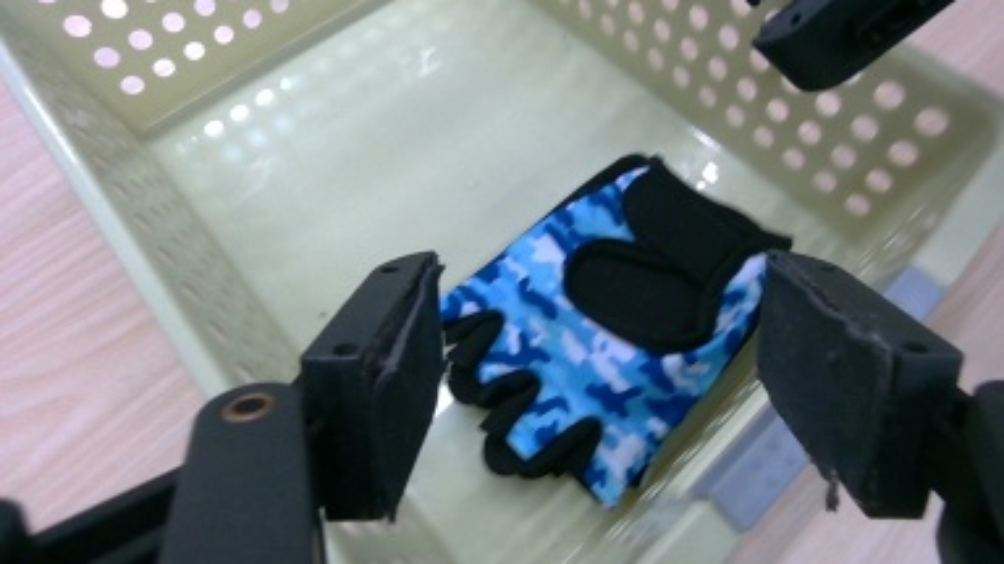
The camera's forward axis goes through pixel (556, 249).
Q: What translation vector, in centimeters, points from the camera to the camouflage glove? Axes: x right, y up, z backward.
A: (1.5, -2.4, -19.4)
